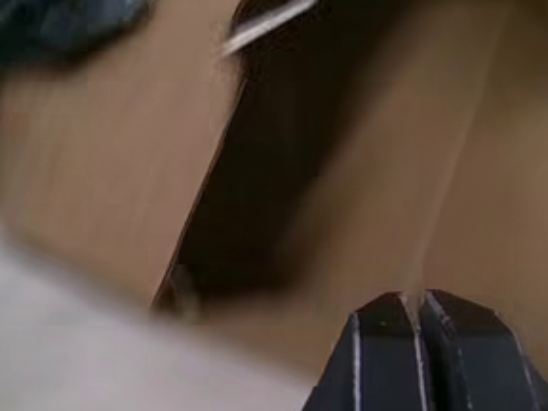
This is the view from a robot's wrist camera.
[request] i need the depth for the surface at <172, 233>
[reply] 0.123 m.
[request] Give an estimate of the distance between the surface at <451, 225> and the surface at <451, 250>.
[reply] 0.005 m.
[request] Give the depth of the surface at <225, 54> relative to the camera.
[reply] 0.128 m.
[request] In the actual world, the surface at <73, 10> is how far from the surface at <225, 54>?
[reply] 0.040 m.
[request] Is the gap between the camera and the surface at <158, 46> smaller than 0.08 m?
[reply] No.
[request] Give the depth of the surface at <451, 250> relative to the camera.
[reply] 0.134 m.
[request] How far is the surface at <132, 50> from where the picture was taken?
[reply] 0.143 m.
